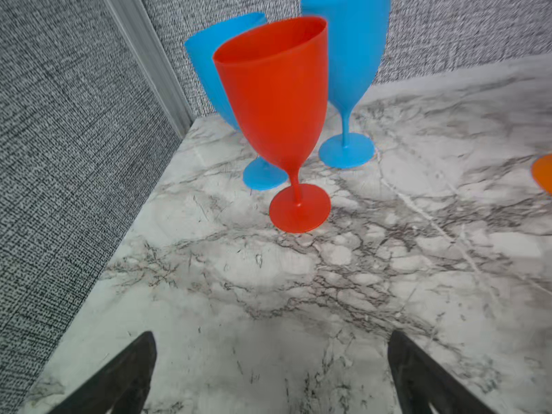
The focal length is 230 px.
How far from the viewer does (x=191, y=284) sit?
24.5 cm

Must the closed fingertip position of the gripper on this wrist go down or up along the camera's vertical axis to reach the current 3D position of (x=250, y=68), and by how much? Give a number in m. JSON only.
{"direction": "up", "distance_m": 0.131}

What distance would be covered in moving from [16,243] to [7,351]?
109mm

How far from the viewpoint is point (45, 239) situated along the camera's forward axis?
277mm

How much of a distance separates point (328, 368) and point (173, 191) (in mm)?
304

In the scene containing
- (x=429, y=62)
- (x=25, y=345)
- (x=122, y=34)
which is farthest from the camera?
(x=429, y=62)

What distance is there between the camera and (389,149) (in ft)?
1.027

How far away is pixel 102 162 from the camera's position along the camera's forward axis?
1.156 ft

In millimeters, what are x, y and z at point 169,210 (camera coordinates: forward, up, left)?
(330, -6, 155)

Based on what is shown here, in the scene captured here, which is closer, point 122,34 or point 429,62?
point 122,34

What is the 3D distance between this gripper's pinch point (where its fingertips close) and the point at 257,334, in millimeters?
118

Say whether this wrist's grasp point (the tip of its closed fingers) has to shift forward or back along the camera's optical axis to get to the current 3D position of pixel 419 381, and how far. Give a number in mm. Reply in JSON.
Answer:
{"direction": "back", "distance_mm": 26}

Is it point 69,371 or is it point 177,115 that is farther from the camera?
point 177,115

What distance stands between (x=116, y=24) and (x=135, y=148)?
19.3 centimetres

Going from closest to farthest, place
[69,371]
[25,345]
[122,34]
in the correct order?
[69,371] → [25,345] → [122,34]

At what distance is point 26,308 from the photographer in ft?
0.832

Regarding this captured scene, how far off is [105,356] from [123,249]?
12.5 cm

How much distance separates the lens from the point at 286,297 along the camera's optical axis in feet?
0.704

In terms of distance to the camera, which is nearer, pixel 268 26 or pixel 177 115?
pixel 268 26

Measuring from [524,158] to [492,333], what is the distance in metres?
0.195

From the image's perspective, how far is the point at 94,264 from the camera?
0.333 meters

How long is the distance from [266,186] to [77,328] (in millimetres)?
264

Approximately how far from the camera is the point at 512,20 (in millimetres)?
396

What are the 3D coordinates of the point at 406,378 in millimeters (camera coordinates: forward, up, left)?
(75, -52, -42)

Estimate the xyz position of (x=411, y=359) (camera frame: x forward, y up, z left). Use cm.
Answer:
(7.3, -4.4, -4.2)

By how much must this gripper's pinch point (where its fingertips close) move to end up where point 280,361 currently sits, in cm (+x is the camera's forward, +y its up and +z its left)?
(8.9, -6.3, -0.7)

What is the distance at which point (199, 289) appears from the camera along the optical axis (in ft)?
0.780
